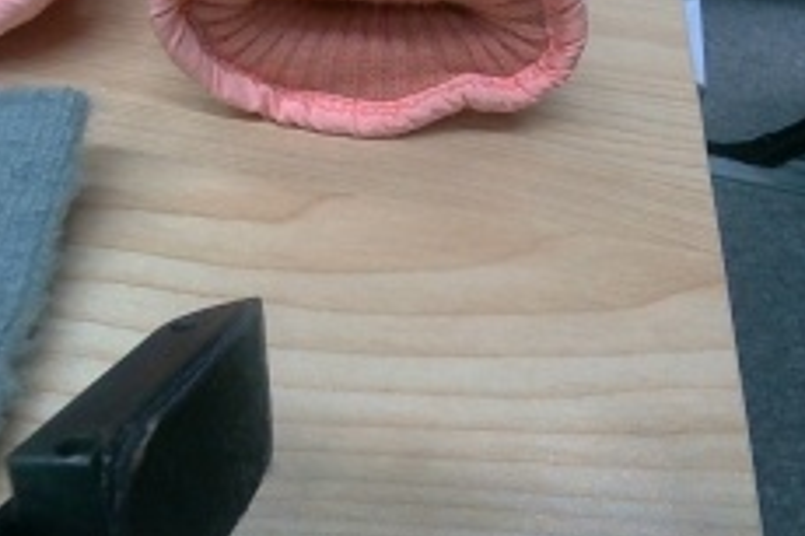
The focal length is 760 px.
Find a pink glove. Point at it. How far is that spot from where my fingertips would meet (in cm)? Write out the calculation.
Where the fingertips would meet: at (552, 352), depth ~ 11.2 cm
Pink glove: at (365, 8), depth ~ 17.8 cm
Ahead = object depth - fingertip depth = 17.8 - 11.2 = 6.6 cm
Right of the fingertips ~ -3.8 cm
Down from the fingertips ~ -7.7 cm
Total distance = sqrt(ahead**2 + right**2 + down**2) = sqrt(6.6**2 + (-3.8)**2 + (-7.7)**2) = 10.8 cm
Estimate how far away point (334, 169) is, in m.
0.18
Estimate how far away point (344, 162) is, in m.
0.18
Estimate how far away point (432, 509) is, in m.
0.13
